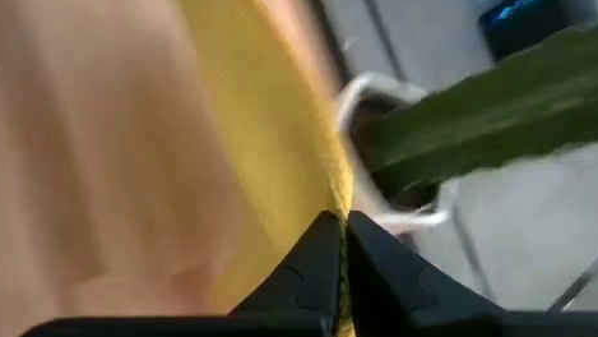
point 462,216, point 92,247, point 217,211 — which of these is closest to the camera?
point 92,247

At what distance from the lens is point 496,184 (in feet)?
7.464

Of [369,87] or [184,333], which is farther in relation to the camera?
[369,87]

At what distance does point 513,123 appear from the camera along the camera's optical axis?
0.286m

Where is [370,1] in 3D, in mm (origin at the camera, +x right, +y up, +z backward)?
(376, 876, -2164)

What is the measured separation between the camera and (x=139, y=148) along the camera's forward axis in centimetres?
37.4

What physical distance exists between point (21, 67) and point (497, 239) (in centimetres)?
222.4

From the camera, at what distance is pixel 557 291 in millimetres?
2297

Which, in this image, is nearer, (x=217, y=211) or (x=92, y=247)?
(x=92, y=247)

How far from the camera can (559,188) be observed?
8.780 ft

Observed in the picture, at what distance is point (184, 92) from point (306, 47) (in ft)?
0.609

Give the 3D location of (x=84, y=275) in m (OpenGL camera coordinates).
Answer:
(-0.165, -0.082, -0.321)

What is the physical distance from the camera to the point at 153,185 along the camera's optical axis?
14.61 inches

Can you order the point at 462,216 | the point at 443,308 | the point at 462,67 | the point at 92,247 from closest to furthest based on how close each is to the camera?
the point at 443,308 < the point at 92,247 < the point at 462,216 < the point at 462,67

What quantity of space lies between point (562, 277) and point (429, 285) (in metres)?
2.811

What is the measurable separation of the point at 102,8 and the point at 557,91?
1.283 ft

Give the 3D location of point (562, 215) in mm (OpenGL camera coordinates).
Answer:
(1658, -292, -2591)

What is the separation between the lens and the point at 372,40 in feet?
6.780

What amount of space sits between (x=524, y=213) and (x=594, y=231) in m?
0.824

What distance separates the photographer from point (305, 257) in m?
0.079

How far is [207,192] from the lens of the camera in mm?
399

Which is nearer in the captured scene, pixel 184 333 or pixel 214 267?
pixel 184 333

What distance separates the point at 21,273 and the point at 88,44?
20.3cm
